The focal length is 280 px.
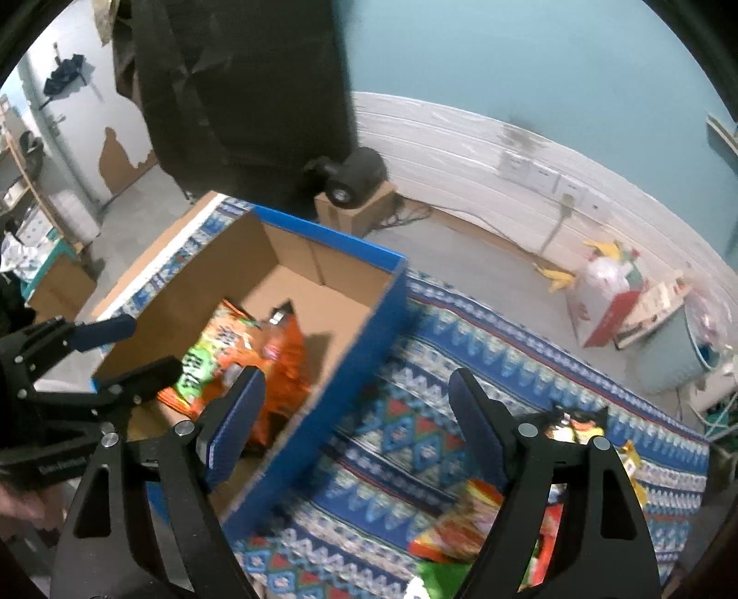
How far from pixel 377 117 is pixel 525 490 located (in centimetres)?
97.1

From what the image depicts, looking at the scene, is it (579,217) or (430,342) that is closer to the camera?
(430,342)

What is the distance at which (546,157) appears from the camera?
0.551m

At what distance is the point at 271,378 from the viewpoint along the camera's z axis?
0.249 metres

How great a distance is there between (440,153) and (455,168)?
0.068 meters

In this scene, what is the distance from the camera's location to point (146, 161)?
171.4 centimetres

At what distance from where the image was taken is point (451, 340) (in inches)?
11.94

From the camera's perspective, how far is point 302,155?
76.9 centimetres

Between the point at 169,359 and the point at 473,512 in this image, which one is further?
the point at 473,512

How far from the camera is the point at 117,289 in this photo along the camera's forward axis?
0.426 metres

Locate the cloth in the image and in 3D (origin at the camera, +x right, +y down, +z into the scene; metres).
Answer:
(415, 415), at (0.059, 0.117, 0.265)

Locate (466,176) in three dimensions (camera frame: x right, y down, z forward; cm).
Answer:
(33.4, -37.2, 76.7)

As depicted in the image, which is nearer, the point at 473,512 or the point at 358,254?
the point at 473,512

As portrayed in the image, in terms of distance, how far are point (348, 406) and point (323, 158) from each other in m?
0.796

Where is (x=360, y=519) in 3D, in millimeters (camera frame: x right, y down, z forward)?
(3, 212, 213)

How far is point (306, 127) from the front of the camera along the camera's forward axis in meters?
0.714

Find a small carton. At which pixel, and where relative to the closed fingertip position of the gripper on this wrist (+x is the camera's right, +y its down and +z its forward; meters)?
(354, 218), offset (-0.011, -0.284, 0.730)

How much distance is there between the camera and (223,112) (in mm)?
500

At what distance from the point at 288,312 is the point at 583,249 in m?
0.852

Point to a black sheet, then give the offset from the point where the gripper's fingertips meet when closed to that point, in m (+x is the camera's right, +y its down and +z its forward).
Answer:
(240, 92), offset (-0.272, -0.516, 0.364)
